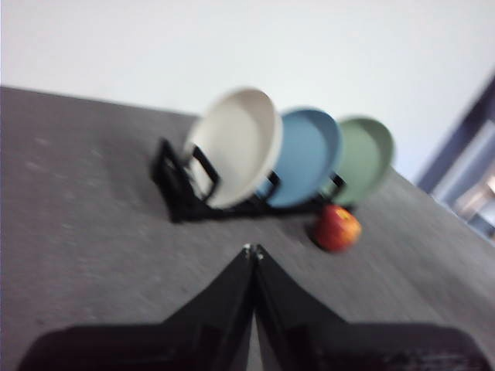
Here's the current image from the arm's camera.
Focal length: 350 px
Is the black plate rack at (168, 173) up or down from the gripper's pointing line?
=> down
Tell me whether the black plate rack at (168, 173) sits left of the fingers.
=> Yes.
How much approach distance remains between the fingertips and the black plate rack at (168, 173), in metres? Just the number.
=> 0.411
